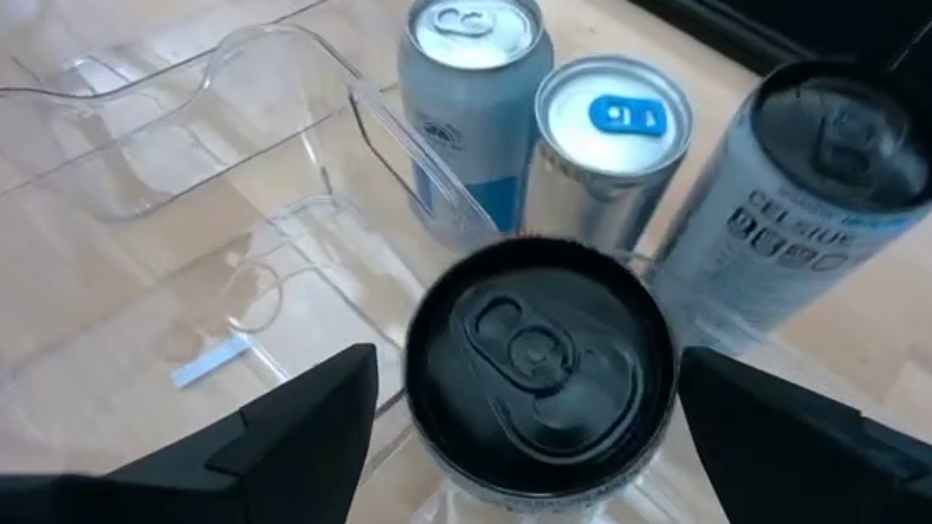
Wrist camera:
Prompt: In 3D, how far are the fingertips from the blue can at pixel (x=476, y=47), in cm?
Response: 14.2 cm

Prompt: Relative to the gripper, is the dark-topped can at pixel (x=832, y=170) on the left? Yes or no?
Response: no

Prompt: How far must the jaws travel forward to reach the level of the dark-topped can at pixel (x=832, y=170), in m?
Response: 0.045 m

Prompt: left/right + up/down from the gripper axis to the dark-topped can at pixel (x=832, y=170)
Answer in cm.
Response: right 8.1 cm, up 3.0 cm

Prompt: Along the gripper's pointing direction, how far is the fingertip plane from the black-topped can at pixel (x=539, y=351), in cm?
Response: 0.5 cm

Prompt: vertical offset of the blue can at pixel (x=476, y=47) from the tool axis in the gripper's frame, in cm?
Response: up 6.2 cm

